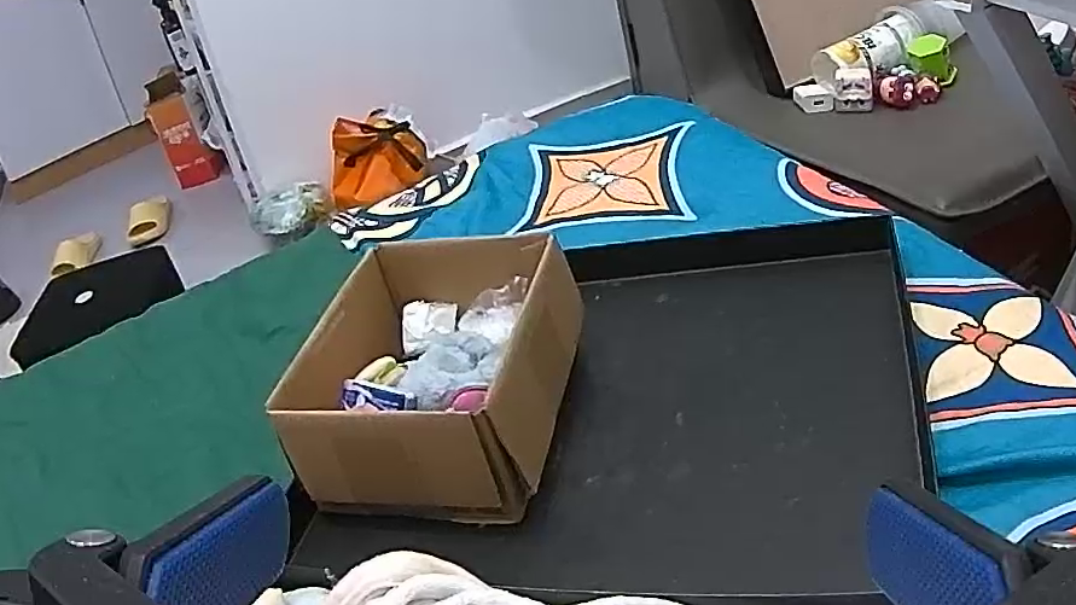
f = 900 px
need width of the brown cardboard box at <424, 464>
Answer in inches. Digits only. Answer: 7
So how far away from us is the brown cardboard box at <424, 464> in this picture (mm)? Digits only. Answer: 528
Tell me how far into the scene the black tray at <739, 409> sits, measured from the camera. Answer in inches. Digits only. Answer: 24
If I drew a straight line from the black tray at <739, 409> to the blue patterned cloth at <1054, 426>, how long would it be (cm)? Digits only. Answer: 21
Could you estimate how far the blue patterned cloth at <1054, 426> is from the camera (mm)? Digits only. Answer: 513
